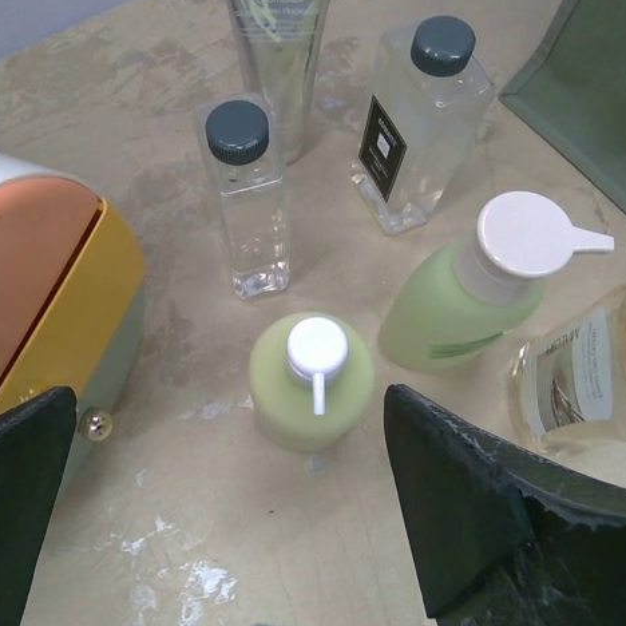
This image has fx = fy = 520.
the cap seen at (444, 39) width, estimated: 35 mm
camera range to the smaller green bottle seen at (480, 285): 279 mm
